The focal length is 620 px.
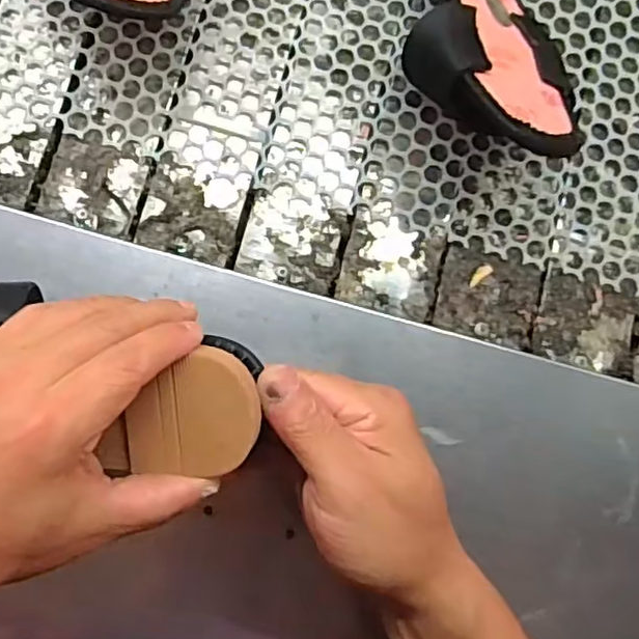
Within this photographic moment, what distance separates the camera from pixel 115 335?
0.779 feet

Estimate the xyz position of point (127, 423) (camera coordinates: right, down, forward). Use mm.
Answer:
(-86, 44, 266)

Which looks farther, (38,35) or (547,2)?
(547,2)

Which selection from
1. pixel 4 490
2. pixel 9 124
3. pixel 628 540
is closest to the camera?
pixel 4 490

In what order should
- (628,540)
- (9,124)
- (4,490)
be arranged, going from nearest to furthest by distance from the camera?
(4,490), (9,124), (628,540)

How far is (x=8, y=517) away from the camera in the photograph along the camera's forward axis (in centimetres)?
20.7

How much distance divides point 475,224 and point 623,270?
0.332ft

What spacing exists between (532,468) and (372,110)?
24.0 cm

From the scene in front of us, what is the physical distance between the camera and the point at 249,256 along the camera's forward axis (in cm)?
39.1

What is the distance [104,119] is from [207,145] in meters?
0.07

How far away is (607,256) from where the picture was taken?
17.24 inches

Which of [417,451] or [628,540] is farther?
[628,540]

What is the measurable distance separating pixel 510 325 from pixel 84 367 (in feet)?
0.94

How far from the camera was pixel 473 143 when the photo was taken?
16.70 inches

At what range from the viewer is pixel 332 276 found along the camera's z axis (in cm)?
40.1

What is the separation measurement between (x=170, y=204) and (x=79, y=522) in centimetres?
21.3

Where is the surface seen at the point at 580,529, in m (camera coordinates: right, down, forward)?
(0.144, 0.117, 0.399)

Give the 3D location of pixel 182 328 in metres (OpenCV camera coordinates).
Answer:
(-0.059, 0.002, 0.253)

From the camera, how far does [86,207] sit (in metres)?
0.37

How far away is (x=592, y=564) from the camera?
40.3cm

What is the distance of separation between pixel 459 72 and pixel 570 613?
309 mm

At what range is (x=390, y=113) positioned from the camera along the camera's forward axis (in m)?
0.41

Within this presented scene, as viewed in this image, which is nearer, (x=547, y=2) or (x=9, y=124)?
(x=9, y=124)
